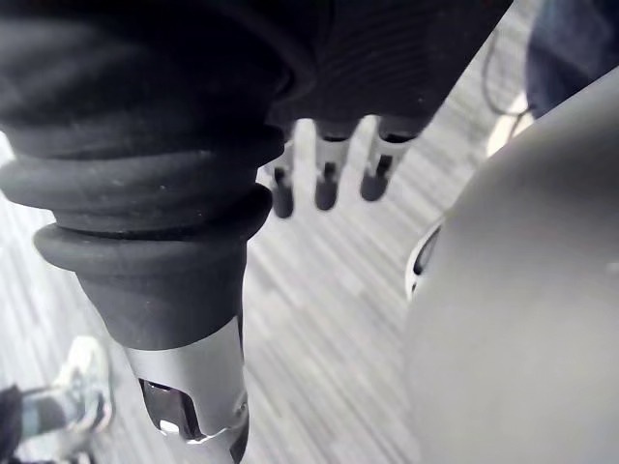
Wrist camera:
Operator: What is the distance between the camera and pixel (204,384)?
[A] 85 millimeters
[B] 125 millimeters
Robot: A
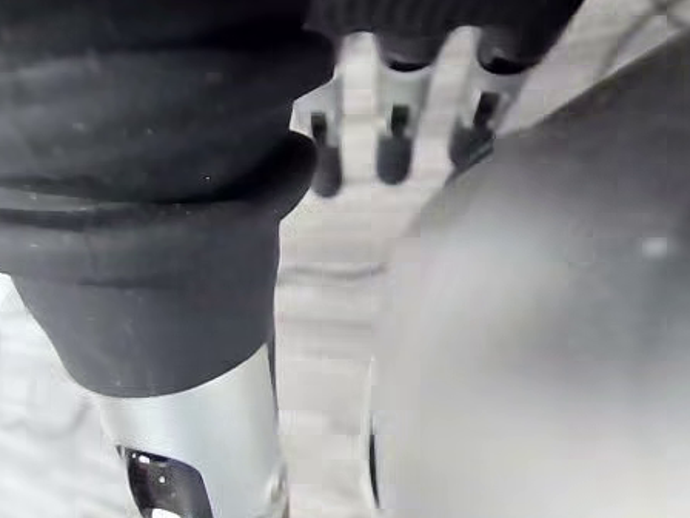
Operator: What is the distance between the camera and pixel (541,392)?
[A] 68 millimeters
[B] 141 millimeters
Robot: B
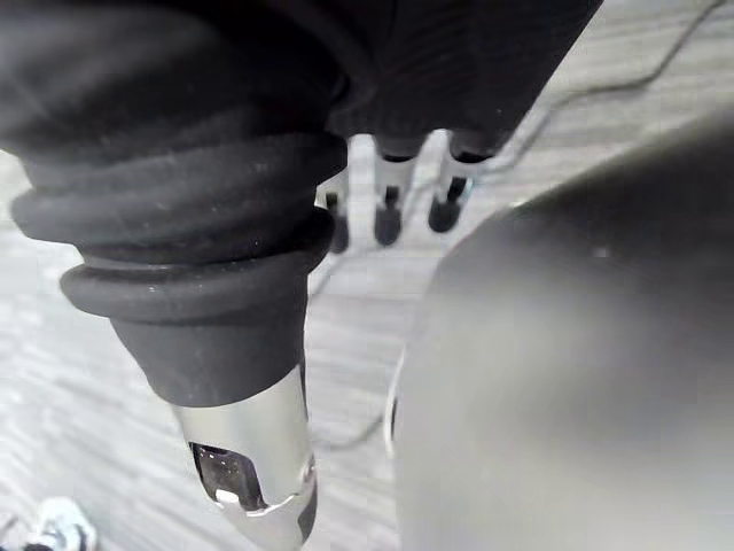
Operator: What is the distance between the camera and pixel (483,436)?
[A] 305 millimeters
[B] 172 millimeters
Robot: B
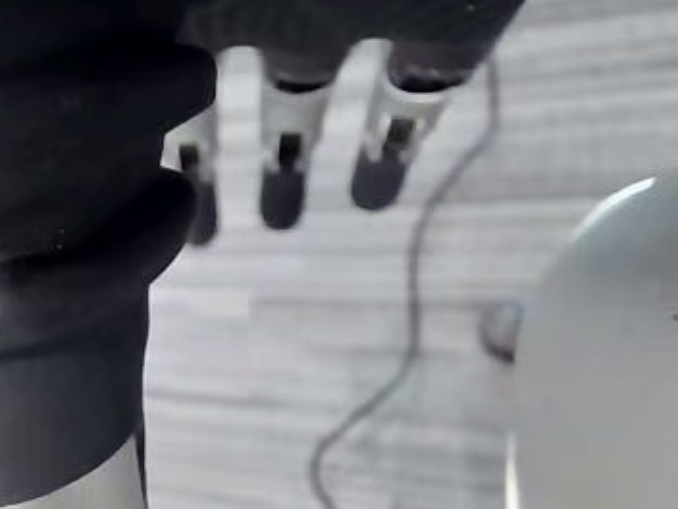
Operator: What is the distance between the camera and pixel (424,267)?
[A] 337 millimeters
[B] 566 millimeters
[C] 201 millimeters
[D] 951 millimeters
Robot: B
